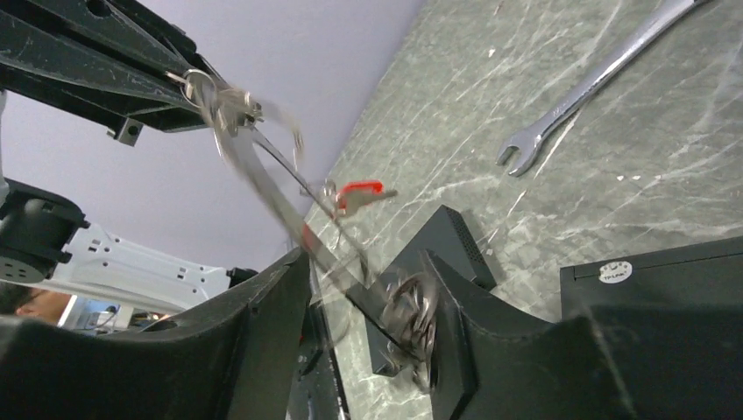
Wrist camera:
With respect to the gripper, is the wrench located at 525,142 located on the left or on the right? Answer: right
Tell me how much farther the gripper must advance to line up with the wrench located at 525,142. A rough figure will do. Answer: 19cm
